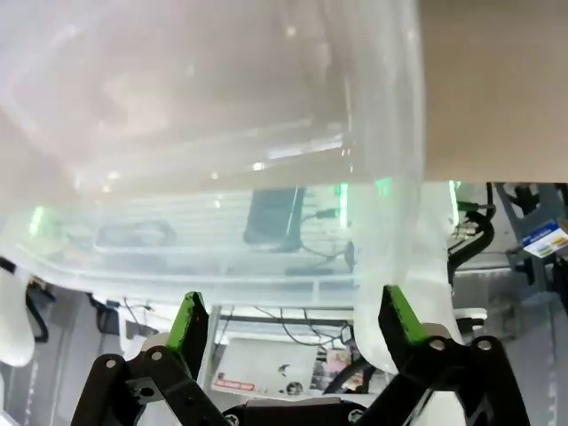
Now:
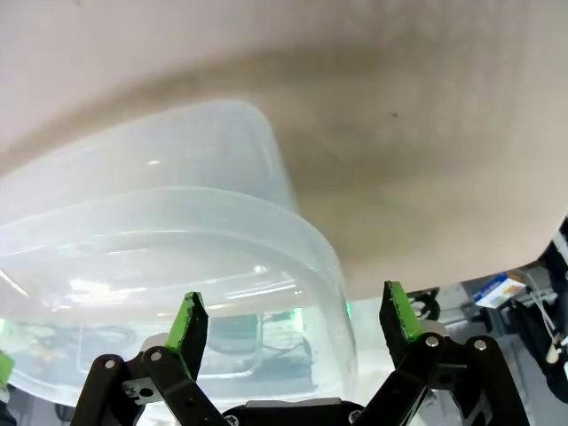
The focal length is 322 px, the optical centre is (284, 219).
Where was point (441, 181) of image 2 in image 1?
[517, 25]
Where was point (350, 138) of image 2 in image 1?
out of view
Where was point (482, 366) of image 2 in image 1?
on the gripper
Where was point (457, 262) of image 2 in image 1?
[530, 148]
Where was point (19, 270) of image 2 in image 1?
[38, 134]
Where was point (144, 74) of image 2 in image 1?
out of view
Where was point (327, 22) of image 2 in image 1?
out of view
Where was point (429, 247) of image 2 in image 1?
[502, 116]
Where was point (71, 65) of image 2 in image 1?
out of view
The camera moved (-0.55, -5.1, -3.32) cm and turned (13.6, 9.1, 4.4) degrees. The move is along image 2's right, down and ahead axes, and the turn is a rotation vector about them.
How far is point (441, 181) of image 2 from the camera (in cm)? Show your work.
In image 1: (517, 25)
Lens distortion: too large to triangulate
Estimated depth ≈ 17.6 cm
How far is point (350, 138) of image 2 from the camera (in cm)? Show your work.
In image 1: out of view, so can't triangulate
Estimated depth ≈ 15.4 cm
